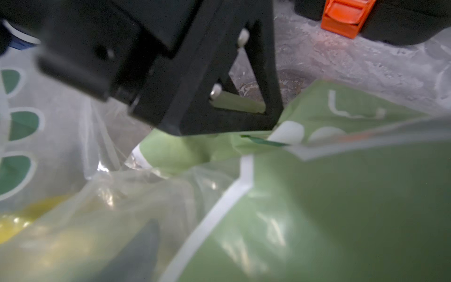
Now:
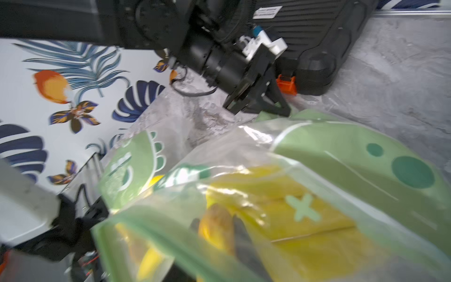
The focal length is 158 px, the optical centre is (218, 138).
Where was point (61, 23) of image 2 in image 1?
moved
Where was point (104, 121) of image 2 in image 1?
out of view
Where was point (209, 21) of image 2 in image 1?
moved
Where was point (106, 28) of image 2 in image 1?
moved
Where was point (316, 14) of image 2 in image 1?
out of view
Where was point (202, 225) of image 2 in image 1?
moved
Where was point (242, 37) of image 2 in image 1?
moved
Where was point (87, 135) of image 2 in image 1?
out of view
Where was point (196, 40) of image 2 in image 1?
moved
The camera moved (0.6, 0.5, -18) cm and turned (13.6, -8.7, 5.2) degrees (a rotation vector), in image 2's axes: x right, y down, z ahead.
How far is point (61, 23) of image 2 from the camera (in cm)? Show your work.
Match in image 1: it moved, so can't triangulate
Estimated depth ≈ 15.5 cm
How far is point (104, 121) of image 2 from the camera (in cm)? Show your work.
Match in image 1: out of view, so can't triangulate
Estimated depth ≈ 57.4 cm
